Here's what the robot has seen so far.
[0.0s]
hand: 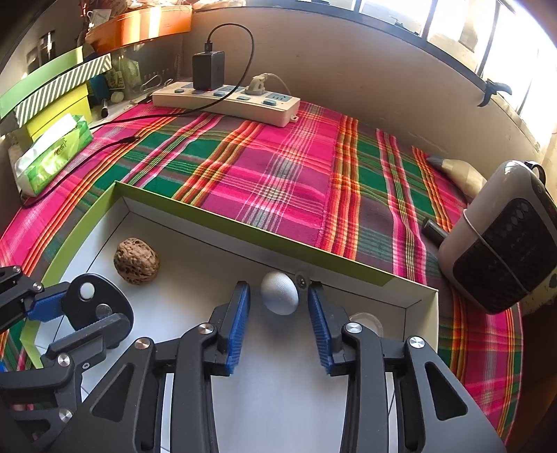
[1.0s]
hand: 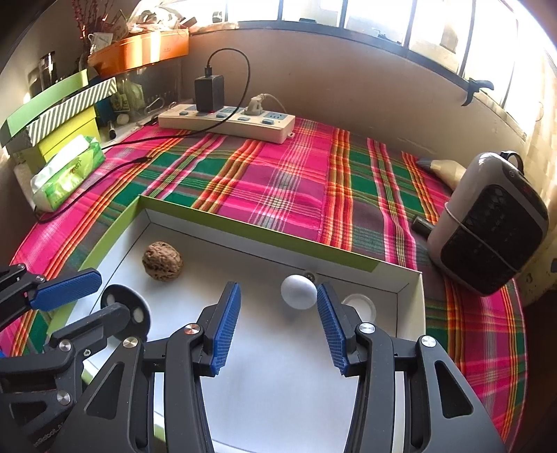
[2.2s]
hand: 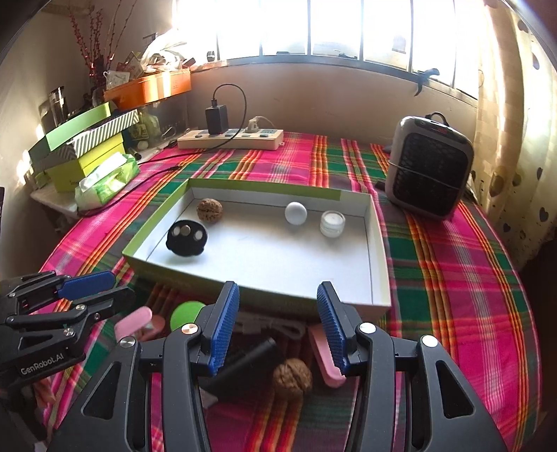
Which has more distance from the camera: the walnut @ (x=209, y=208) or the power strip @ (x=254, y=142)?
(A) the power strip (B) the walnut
A
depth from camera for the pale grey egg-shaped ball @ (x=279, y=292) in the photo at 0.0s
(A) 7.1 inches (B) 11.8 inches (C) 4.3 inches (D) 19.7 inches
C
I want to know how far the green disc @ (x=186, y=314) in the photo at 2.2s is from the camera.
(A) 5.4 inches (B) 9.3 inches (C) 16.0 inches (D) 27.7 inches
A
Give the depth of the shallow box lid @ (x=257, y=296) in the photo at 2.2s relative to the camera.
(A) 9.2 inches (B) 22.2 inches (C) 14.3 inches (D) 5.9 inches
D
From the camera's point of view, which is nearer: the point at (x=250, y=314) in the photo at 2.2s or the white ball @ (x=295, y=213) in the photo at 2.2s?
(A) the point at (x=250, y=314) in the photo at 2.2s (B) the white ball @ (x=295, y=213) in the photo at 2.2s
A
